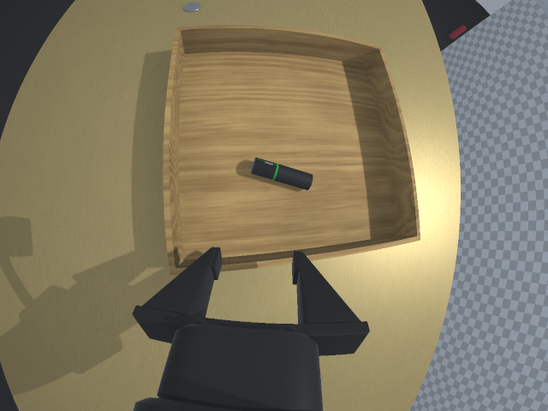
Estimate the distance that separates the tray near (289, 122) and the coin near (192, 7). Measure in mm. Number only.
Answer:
193
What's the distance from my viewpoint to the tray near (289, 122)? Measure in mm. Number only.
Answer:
206
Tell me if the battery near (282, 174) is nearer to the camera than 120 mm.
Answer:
Nope.
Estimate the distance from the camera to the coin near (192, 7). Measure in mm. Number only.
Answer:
196
